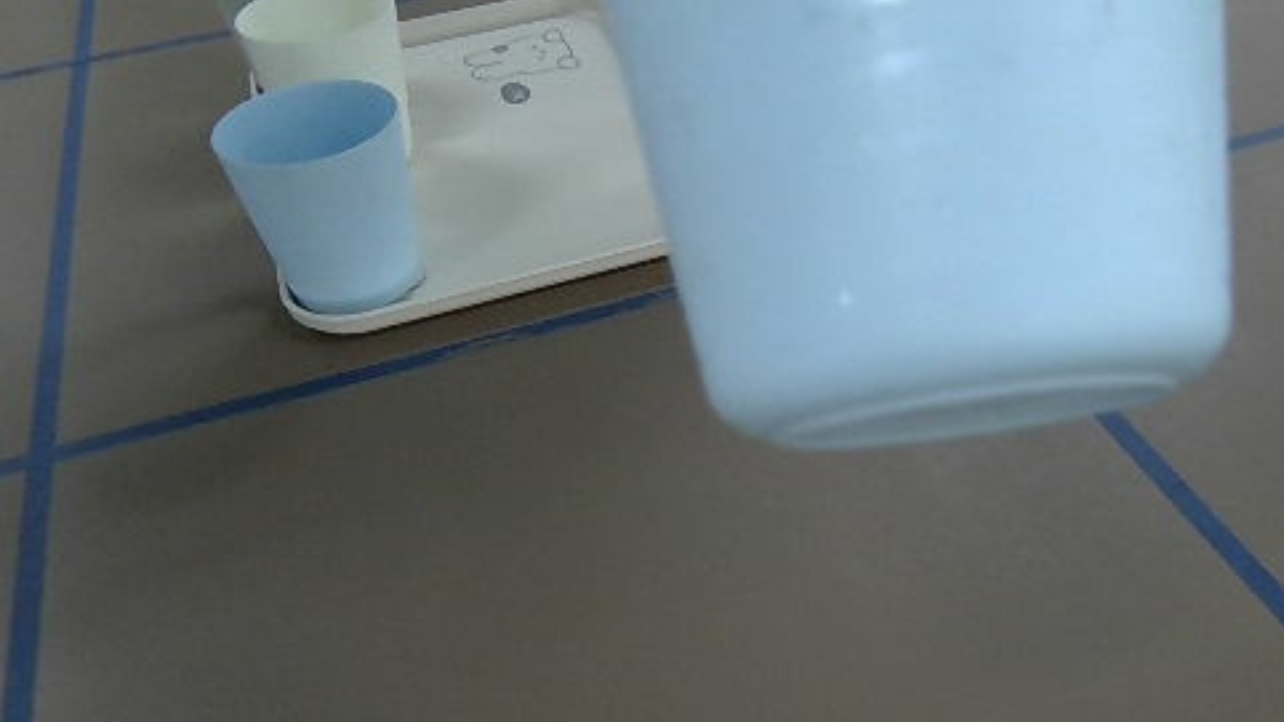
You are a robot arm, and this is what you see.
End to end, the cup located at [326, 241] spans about 3.9 in.
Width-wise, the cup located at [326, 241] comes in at 2.6 in.
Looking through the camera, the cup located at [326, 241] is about 20.4 in away.
